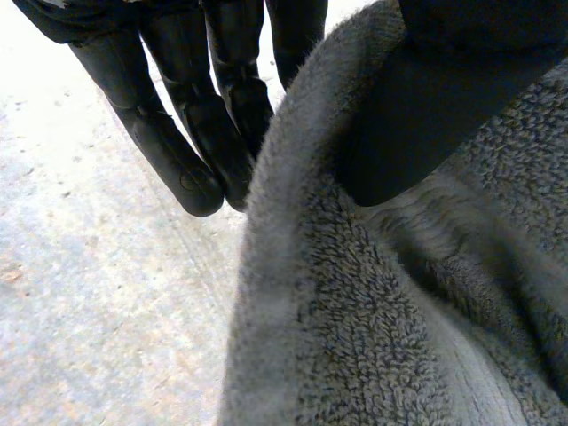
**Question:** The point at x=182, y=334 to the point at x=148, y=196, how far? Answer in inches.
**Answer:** 9.8

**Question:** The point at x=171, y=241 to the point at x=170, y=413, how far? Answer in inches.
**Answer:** 11.2

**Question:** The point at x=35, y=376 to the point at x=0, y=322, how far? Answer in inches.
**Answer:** 3.6

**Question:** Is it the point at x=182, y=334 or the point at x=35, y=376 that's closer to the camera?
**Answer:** point at x=35, y=376

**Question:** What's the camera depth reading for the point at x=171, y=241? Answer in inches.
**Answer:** 24.5

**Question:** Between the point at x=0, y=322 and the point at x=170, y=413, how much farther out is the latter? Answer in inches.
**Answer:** 3.3

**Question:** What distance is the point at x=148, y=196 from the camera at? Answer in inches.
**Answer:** 24.3

